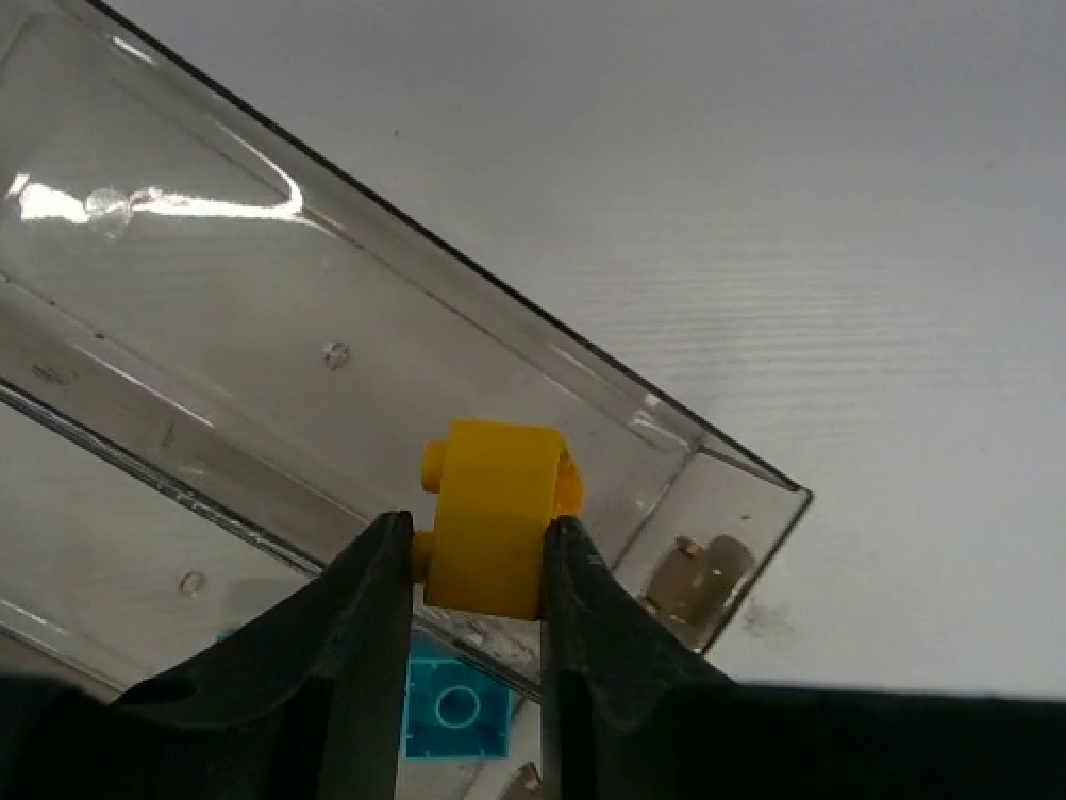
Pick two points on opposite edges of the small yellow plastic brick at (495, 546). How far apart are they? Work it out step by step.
Real span ≈ 3.1 cm
Opposite edges: (488, 614), (509, 424)
Apparent span = sqrt((509 - 488)^2 + (614 - 424)^2) = 191 px
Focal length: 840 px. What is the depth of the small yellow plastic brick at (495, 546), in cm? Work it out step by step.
Distance = focal length * real span / apparent span = 840 * 3.1 / 191 = 13.6 cm
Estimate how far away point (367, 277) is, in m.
0.234
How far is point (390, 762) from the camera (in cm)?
11.9
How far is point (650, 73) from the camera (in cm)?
23.7
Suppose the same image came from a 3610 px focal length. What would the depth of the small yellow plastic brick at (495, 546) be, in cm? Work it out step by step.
Distance = focal length * real span / apparent span = 3610 * 3.1 / 191 = 58.6 cm
